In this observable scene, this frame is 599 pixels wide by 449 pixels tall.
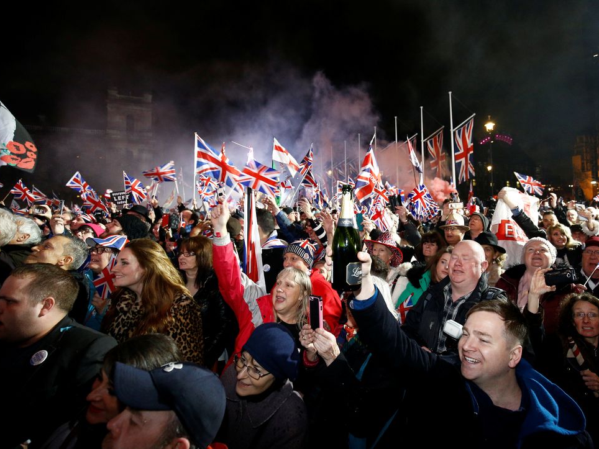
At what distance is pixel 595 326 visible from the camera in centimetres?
340

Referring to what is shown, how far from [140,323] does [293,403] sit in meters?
1.53

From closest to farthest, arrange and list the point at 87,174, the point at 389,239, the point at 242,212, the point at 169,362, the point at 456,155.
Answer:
the point at 169,362, the point at 389,239, the point at 242,212, the point at 456,155, the point at 87,174

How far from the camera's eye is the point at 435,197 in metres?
34.8

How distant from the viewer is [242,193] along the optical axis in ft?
24.3

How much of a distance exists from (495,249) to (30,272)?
196 inches

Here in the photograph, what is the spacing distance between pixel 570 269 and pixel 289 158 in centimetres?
740

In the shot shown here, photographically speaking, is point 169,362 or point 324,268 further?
point 324,268

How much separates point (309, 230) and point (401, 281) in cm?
286

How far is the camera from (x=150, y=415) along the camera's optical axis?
1578mm

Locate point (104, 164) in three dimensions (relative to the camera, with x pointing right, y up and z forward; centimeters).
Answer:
(-2726, 833, 5322)

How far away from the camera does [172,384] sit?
5.18 ft

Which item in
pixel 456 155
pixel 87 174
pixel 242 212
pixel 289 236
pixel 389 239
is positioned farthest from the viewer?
pixel 87 174

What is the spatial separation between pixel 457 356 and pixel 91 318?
4.07 metres

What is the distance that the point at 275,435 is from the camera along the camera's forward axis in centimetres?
236

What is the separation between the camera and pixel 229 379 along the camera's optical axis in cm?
267

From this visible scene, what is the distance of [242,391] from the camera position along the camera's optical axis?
247cm

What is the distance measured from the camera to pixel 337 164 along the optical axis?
40285mm

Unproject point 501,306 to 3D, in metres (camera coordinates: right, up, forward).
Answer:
(1.26, -0.51, 2.36)

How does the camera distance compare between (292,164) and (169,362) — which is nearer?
(169,362)

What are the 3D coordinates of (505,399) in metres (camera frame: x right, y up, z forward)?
(1.24, -1.06, 2.28)

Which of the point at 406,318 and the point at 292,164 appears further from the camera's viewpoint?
the point at 292,164

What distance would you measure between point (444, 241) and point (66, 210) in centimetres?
1210
